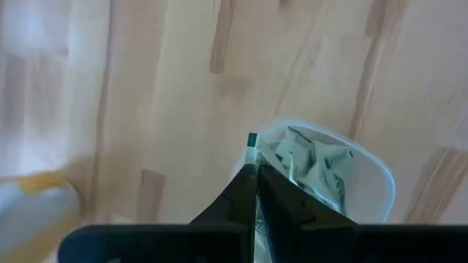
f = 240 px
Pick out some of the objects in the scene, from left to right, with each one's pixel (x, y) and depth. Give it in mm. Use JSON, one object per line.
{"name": "white and yellow bottle", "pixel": [38, 210], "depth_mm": 177}
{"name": "clear plastic container", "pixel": [370, 187], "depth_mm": 183}

